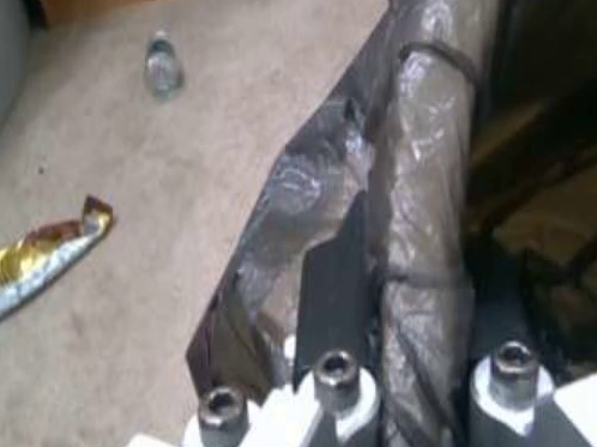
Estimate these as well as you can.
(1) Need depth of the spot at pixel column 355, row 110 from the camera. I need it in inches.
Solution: The depth is 6.7 inches.
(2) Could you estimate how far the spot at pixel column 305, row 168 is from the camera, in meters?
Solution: Close to 0.174 meters.
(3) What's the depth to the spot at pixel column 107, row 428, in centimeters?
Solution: About 64.6 centimeters from the camera.
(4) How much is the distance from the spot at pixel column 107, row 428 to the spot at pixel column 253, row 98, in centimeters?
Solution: roughly 53.0 centimeters
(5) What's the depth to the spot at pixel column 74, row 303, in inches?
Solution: 31.1 inches or so.
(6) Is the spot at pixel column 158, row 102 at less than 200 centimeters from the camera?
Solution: Yes.
